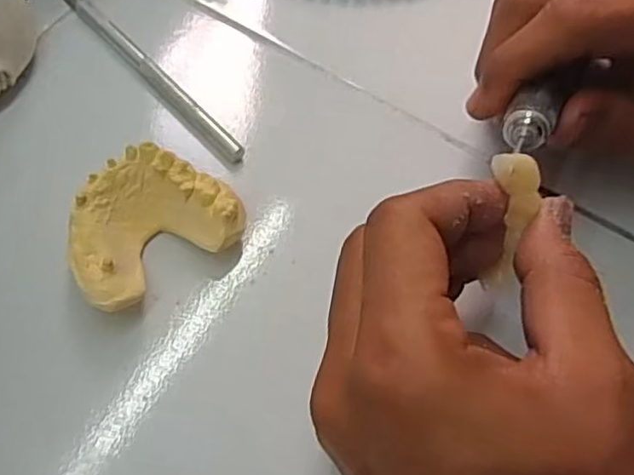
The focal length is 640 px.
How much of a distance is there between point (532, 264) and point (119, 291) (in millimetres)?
139

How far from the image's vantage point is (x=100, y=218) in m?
0.23

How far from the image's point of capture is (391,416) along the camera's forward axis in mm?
165

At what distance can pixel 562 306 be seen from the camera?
19.3 centimetres

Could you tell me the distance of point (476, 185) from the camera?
211mm

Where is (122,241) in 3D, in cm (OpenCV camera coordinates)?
(-7.6, 0.2, 23.8)

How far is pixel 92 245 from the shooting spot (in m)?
0.23

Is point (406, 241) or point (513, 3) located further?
point (513, 3)

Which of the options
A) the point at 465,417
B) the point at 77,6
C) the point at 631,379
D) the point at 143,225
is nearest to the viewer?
the point at 465,417

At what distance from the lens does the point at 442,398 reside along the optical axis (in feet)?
0.52

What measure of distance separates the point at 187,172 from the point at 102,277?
0.05 meters

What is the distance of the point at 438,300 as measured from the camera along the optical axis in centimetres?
17.4

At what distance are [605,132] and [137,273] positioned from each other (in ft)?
0.60

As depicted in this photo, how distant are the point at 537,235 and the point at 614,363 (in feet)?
0.15

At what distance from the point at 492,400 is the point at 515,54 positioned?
5.30 inches

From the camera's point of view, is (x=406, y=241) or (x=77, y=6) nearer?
(x=406, y=241)

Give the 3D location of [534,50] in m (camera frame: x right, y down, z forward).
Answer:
(0.075, -0.065, 0.237)

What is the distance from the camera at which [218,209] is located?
0.24 meters

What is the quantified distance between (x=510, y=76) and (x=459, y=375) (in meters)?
0.13

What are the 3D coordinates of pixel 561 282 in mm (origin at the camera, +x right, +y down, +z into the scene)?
(71, 14, 198)

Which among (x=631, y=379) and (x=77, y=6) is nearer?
(x=631, y=379)

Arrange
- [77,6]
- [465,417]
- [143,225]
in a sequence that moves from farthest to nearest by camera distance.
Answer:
[77,6] → [143,225] → [465,417]

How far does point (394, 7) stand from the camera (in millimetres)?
343
